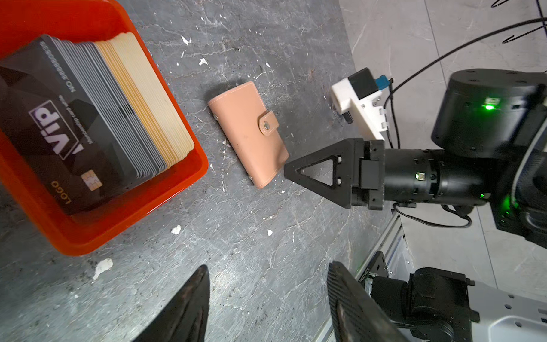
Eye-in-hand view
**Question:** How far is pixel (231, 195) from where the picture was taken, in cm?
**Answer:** Pixel (231, 195) appears at a camera distance of 22.3 centimetres.

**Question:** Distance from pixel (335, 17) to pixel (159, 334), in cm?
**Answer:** As the crow flies, pixel (159, 334) to pixel (335, 17) is 67.1 centimetres.

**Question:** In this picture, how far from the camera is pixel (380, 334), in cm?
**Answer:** Relative to the camera, pixel (380, 334) sits at a depth of 5.5 centimetres.

